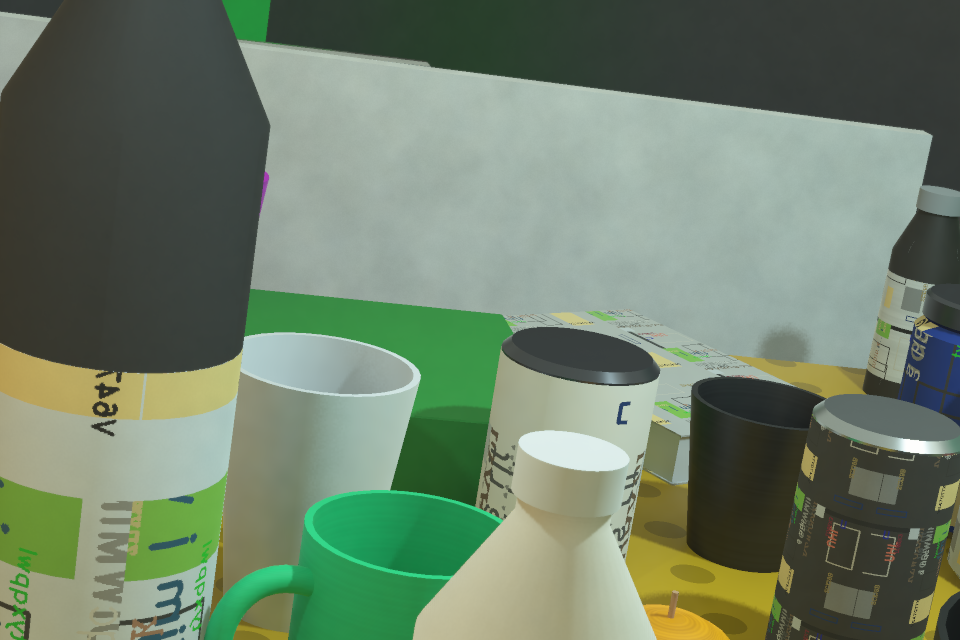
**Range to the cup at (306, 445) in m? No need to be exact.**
Roughly 0.79 m

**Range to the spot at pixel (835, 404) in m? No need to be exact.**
Roughly 0.83 m

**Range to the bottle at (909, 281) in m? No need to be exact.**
Roughly 1.27 m

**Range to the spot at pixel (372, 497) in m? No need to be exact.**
Roughly 0.75 m

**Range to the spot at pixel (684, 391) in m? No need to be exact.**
Roughly 1.14 m

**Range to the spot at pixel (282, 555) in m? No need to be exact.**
Roughly 0.80 m

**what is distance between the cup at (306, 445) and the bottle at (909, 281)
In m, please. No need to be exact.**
Roughly 0.60 m

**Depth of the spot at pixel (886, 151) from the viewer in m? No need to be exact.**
Roughly 1.51 m

